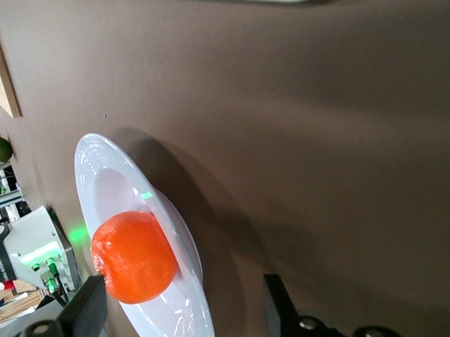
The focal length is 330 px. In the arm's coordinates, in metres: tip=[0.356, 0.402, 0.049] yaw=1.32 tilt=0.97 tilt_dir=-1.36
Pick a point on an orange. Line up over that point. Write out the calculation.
Orange: pixel (132, 255)
Where the gripper would land: (255, 242)
Offset right in the picture ~ -0.077 m
Offset up in the picture ~ -0.041 m
Picture right, in the arm's axes = (cos(yaw), sin(yaw)) = (cos(1.32), sin(1.32)) = (0.248, 0.969)
Picture up, in the arm's axes = (-sin(yaw), cos(yaw)) = (-0.969, 0.248)
Move = offset right * picture right + offset up * picture up = -0.077 * (0.248, 0.969) + (-0.041) * (-0.969, 0.248) = (0.021, -0.085) m
Goal = tip + move = (0.356, 0.402) + (0.021, -0.085) = (0.377, 0.317) m
Distance to move = sqrt(0.021**2 + (-0.085)**2) = 0.088 m
Lined up to begin with (within 0.02 m)? 0.088 >= 0.02, so no
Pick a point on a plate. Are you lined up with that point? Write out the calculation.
Plate: pixel (173, 323)
Where the gripper would land: (255, 242)
Offset right in the picture ~ -0.069 m
Offset up in the picture ~ -0.129 m
Picture right, in the arm's axes = (cos(yaw), sin(yaw)) = (cos(1.32), sin(1.32)) = (0.248, 0.969)
Picture up, in the arm's axes = (-sin(yaw), cos(yaw)) = (-0.969, 0.248)
Move = offset right * picture right + offset up * picture up = -0.069 * (0.248, 0.969) + (-0.129) * (-0.969, 0.248) = (0.108, -0.099) m
Goal = tip + move = (0.356, 0.402) + (0.108, -0.099) = (0.464, 0.303) m
Distance to move = sqrt(0.108**2 + (-0.099)**2) = 0.147 m
Lined up (within 0.02 m)? 0.147 >= 0.02, so no
